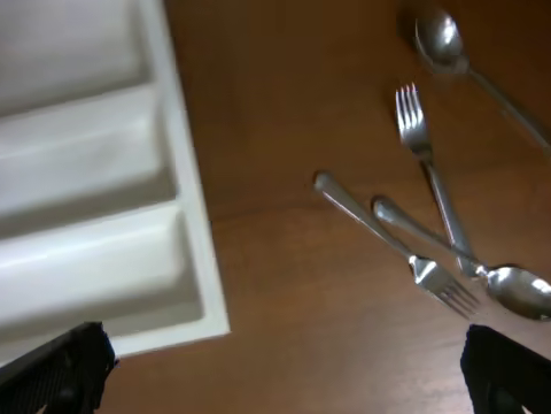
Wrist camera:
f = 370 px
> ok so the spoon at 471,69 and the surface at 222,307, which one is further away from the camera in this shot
the spoon at 471,69
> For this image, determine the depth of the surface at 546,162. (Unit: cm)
35.8 cm
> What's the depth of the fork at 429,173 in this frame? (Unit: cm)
35.9 cm
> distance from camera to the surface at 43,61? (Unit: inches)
14.6 in
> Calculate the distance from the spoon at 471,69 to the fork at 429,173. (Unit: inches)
4.4 in
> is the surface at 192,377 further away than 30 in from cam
no
